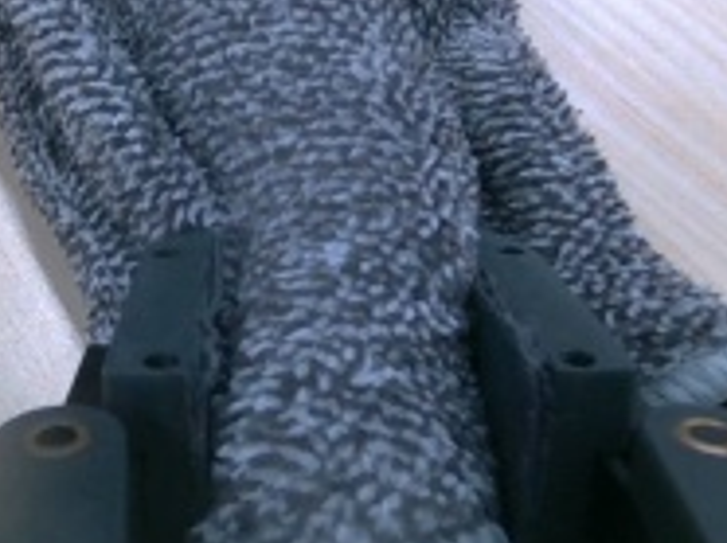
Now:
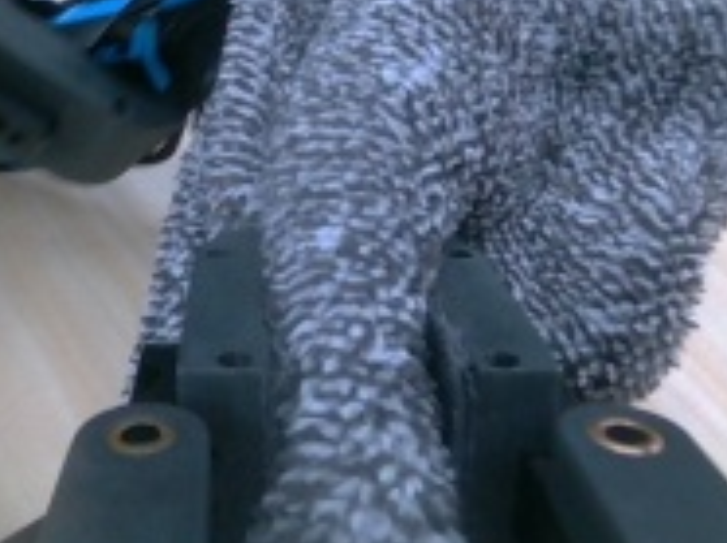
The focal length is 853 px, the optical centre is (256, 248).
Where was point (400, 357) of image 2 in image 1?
moved
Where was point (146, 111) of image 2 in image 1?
moved
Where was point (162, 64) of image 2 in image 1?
moved
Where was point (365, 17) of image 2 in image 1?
moved
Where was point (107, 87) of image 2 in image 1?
moved
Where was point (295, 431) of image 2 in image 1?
moved
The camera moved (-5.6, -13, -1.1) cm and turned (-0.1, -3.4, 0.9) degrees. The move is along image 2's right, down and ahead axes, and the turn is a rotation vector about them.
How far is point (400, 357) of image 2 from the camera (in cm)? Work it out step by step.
Same point in image 1: it moved, so can't triangulate
Depth ≈ 8.2 cm
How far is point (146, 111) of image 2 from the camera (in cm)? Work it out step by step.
Same point in image 1: it moved, so can't triangulate
Depth ≈ 13.9 cm
